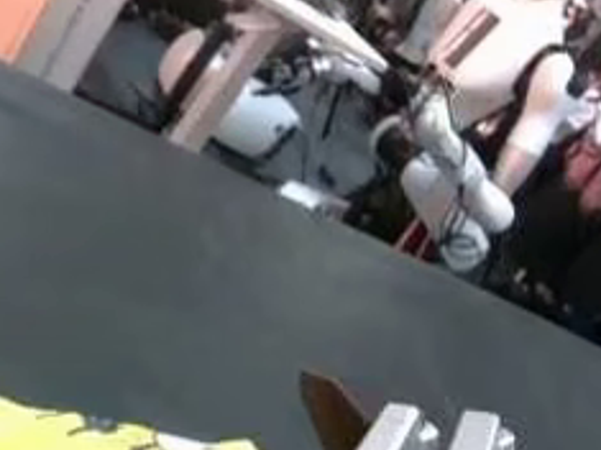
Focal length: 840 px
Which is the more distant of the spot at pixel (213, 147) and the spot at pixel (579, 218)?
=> the spot at pixel (579, 218)
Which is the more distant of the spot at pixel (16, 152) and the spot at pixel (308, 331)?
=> the spot at pixel (308, 331)
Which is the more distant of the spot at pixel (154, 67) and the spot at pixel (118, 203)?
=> the spot at pixel (154, 67)
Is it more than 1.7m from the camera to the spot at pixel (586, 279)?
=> yep
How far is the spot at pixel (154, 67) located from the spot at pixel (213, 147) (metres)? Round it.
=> around 0.5m
